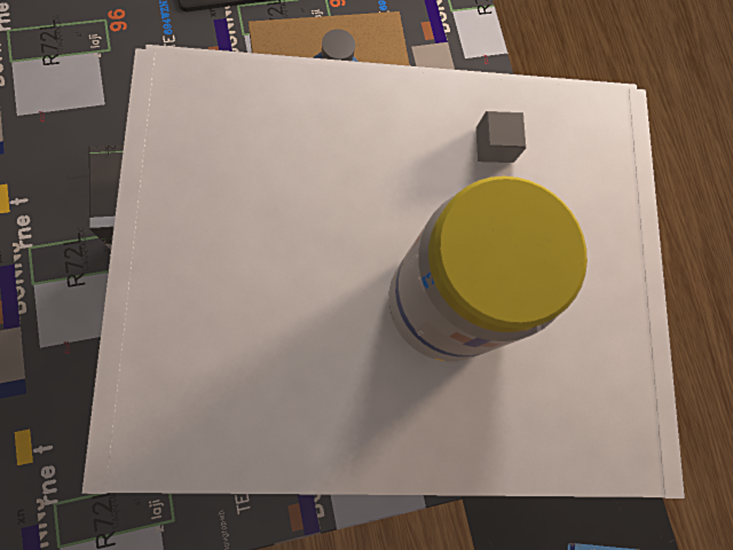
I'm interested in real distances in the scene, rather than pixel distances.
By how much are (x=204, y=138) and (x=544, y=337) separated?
0.22 m

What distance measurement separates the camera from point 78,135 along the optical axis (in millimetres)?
707

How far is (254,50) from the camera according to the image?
67.8 centimetres

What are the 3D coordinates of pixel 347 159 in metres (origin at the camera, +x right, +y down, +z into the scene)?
(-0.011, -0.067, 0.360)

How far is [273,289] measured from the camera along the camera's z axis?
1.106 feet

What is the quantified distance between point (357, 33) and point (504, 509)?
54.5 centimetres

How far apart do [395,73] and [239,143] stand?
0.10 meters

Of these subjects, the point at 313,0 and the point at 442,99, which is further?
the point at 313,0

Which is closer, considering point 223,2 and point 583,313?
point 583,313

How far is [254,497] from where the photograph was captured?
0.64 meters

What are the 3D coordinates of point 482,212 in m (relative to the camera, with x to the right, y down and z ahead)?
(0.045, -0.024, 0.242)

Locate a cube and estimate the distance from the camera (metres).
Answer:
(501, 136), 0.349 metres

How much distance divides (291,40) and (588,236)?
0.45 meters

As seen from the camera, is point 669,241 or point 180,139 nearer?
point 180,139

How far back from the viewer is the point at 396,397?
331mm

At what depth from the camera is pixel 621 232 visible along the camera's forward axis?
369mm

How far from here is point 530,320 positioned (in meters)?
0.23

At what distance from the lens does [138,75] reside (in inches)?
14.04

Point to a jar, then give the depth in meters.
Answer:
(488, 269), 0.237 meters
